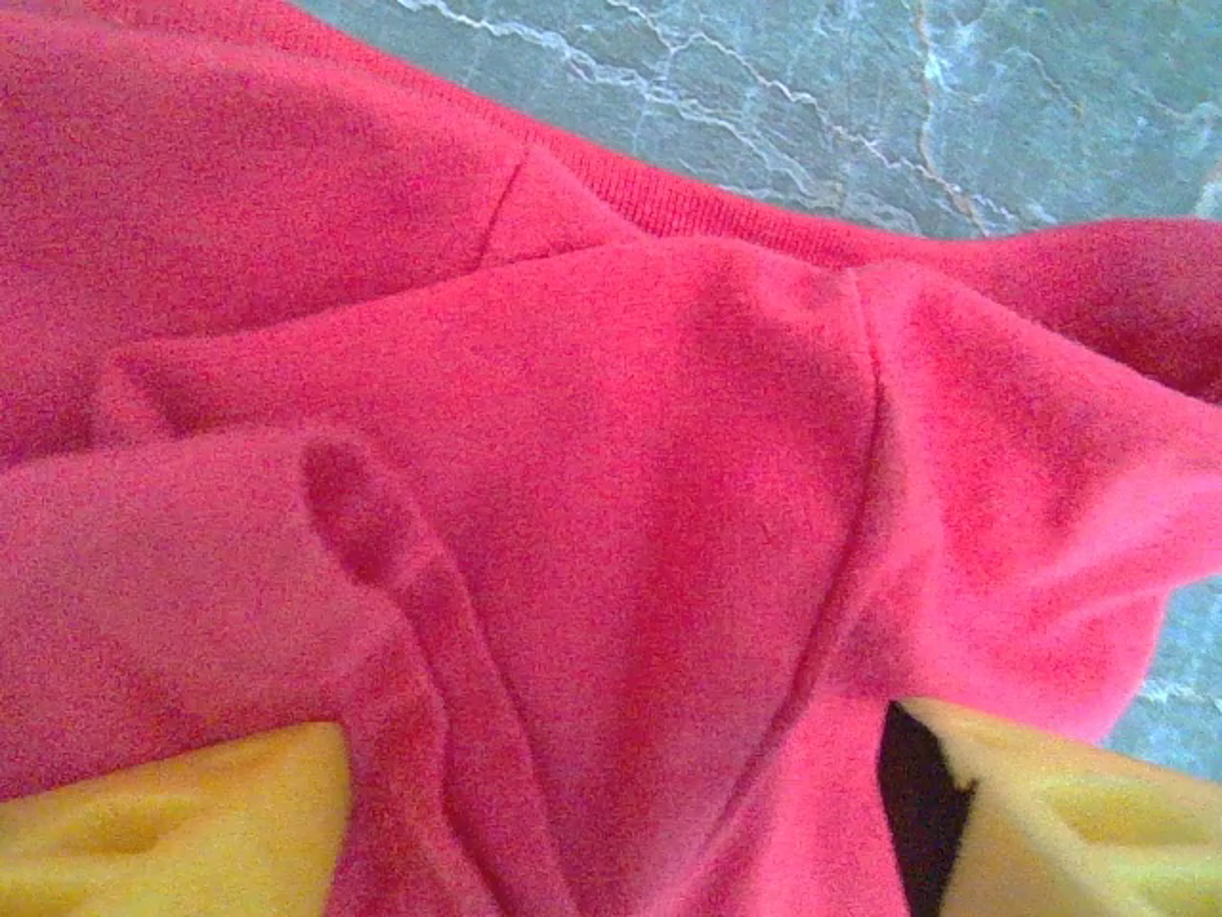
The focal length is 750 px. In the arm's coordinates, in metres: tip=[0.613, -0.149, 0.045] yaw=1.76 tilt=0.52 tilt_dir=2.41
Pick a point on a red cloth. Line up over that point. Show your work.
Red cloth: pixel (489, 444)
Where the gripper would land: (592, 717)
Gap right in the picture ≈ -0.011 m
Gap up in the picture ≈ 0.036 m
Picture right, in the arm's axes = (cos(yaw), sin(yaw)) = (cos(1.76), sin(1.76)) = (-0.188, 0.982)
Picture up, in the arm's axes = (-sin(yaw), cos(yaw)) = (-0.982, -0.188)
Move = gap right × picture right + gap up × picture up = -0.011 × (-0.188, 0.982) + 0.036 × (-0.982, -0.188) = (-0.033, -0.018) m
Goal = tip + move = (0.613, -0.149) + (-0.033, -0.018) = (0.580, -0.167) m
Distance to move = √((-0.033)² + (-0.018)²) = 0.038 m
Lined up to begin with (within 0.02 m)? 0.038 ≥ 0.02, so no
